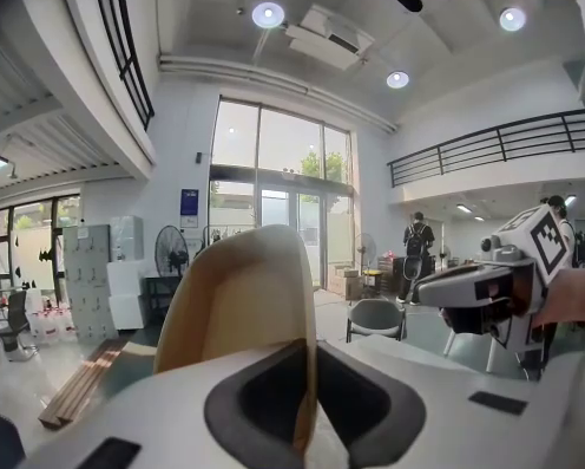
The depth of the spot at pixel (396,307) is 1.11 m.
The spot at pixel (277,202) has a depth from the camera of 3.86 m.
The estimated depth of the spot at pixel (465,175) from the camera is 2.81 m.
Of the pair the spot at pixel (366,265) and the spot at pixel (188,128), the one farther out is the spot at pixel (366,265).
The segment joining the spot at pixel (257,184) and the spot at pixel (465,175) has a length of 4.48 m.
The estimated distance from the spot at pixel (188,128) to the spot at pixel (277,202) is 2.32 m.
